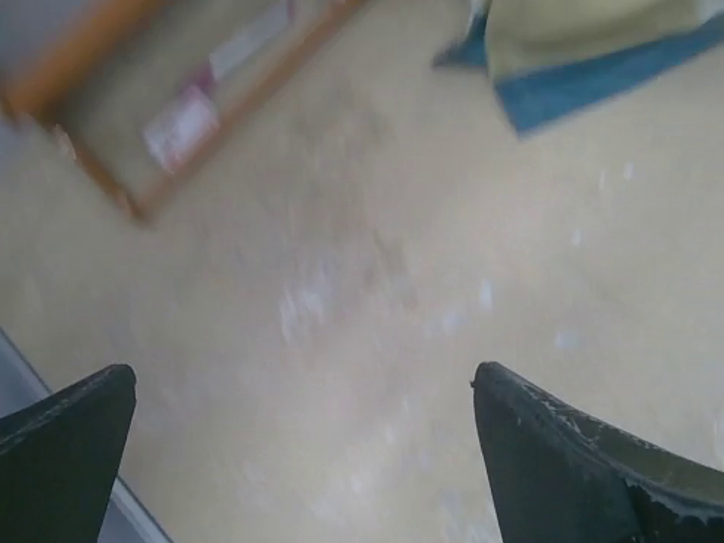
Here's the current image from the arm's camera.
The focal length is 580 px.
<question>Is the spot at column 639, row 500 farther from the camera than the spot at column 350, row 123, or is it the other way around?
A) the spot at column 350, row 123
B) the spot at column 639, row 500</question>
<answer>A</answer>
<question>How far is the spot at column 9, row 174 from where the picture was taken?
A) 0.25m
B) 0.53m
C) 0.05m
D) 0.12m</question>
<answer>B</answer>
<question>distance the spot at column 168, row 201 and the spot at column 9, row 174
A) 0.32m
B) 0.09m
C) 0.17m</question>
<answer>C</answer>
